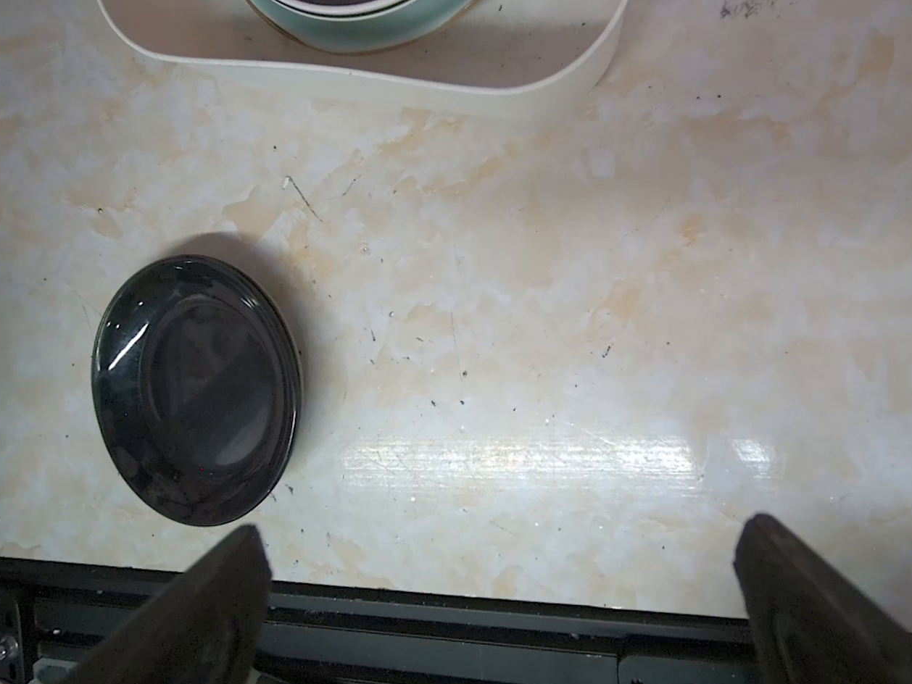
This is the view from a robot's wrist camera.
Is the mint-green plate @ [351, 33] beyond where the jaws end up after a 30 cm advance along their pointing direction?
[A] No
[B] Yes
A

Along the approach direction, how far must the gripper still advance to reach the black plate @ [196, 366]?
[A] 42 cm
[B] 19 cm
B

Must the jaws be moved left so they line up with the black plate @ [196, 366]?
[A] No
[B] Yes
B

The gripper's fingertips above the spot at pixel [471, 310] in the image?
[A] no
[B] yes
A

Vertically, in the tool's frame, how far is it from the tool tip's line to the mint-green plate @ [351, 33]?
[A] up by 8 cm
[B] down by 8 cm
A

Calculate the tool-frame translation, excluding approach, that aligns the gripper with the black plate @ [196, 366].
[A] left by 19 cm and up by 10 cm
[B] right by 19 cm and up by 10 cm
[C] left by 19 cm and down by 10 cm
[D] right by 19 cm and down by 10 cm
C

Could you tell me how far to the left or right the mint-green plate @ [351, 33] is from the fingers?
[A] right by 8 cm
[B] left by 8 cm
B

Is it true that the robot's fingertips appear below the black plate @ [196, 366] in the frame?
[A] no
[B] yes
B

